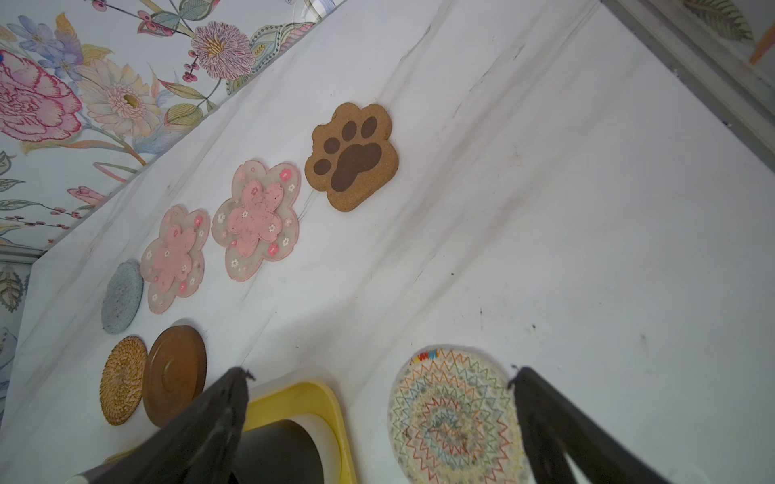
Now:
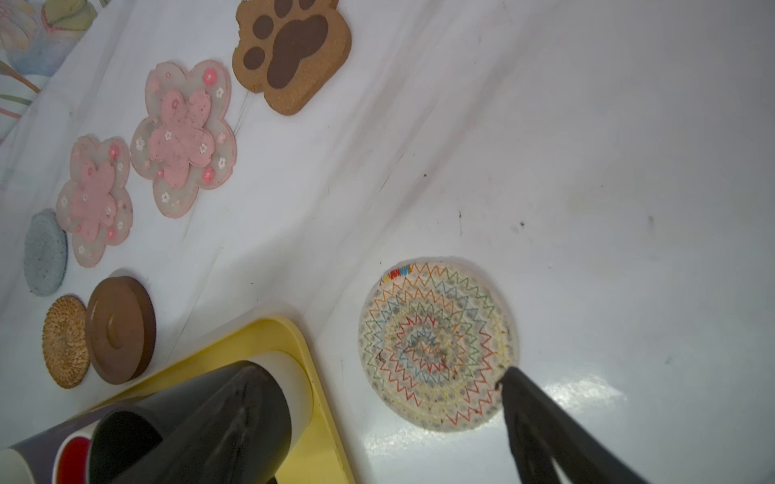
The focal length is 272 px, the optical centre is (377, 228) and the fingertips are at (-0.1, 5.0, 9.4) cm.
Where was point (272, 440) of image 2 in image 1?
out of view
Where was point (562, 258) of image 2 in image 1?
[568, 362]
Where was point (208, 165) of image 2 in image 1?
[273, 242]
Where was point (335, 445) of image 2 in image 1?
out of view
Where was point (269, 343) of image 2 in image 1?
[307, 406]
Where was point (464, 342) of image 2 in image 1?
[483, 429]
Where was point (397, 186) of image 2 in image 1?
[428, 280]
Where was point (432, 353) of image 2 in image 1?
[454, 436]
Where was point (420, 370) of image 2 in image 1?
[443, 451]
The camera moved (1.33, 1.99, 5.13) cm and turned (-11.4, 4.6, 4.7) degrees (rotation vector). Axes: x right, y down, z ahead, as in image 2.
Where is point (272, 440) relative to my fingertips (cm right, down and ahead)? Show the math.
Match in image 1: out of view, so can't triangulate
Estimated depth ≈ 16.7 cm
Right of the camera ≈ -6.4 cm
Down from the camera ≈ 12.2 cm
From the fingertips = (right, down, depth) - fingertips = (-6.4, 12.2, 16.7) - (-0.1, 5.0, 9.4) = (-6.3, 7.2, 7.3) cm
Would closing now pinch that exact spot? no
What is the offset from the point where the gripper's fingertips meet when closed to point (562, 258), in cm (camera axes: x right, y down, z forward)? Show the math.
Match in image 1: (568, 362)
Lens distortion: small
Without the rotation = (568, 362) rotated by (11.4, -4.6, -4.7) degrees = (533, 282)
Shift in x = 533 - 562 = -29 px
Pixels from centre = 533 - 377 = 156 px
Depth = (focal length * move right - pixels from centre * move ahead) / shift = (272 * 1.33 - 156 * 5.13) / (-29) = (361.76 - 800.28) / (-29) = -438.52 / (-29) = 15.1 cm
Right of the camera = (x - centre x) * depth / focal length = (562 - 377) * 15.1 / 272 = 10.3 cm
Down from the camera = (y - centre y) * depth / focal length = (258 - 228) * 15.1 / 272 = 1.7 cm
From the fingertips = (right, down, depth) - fingertips = (10.3, 1.7, 15.1) - (-0.1, 5.0, 9.4) = (10.4, -3.3, 5.7) cm
Would closing now pinch that exact spot? no
